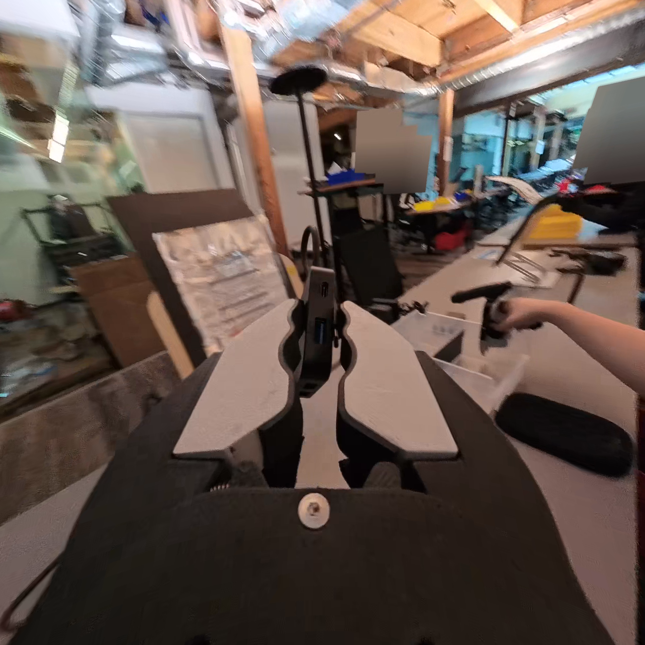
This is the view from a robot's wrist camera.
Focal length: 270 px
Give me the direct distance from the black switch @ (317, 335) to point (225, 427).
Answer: approx. 61 mm
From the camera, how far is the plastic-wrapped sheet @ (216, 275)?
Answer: approx. 563 mm
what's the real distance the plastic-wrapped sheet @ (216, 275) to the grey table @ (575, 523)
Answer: approx. 703 mm
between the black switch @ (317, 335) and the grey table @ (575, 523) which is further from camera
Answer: the grey table
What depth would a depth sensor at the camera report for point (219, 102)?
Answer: approx. 3813 mm
